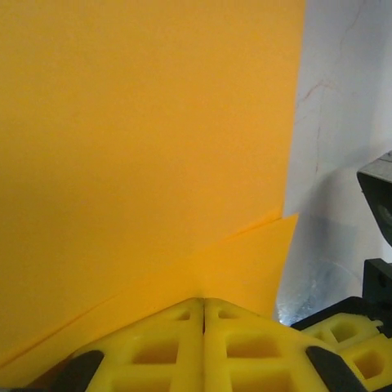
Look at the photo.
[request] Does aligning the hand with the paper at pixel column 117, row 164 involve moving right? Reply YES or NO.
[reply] NO
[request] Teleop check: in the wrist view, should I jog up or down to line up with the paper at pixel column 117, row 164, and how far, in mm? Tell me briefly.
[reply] 50 millimetres up in the tool frame.
